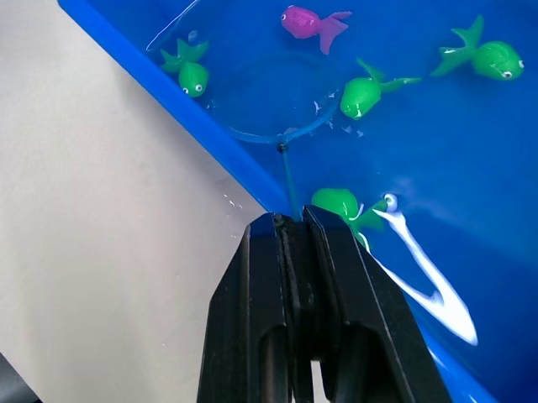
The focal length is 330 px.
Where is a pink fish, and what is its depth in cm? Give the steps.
Pixel: (301, 23)
Edges: (284, 27), (341, 33)
Size in pixels = √((341 - 284)² + (33 - 27)²) = 57 px
Physical size ≈ 3.1 cm
Distance from the camera = focal length · physical size / size in pixels = 330 · 3.1 / 57 = 17.9 cm
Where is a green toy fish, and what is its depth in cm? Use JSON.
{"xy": [496, 60], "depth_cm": 15.1}
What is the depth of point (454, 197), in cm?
15.4
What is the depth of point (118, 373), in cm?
18.1
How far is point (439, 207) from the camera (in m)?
0.153
